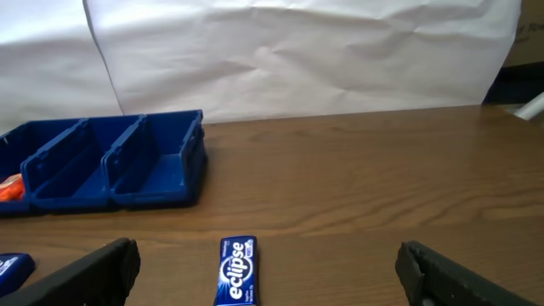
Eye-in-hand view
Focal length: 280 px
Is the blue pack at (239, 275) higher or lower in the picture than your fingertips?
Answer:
Lower.
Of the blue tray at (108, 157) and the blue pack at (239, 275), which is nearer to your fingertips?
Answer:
The blue pack.
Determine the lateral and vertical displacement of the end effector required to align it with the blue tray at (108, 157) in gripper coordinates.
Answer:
Left: 8.2 inches, down: 3.6 inches.
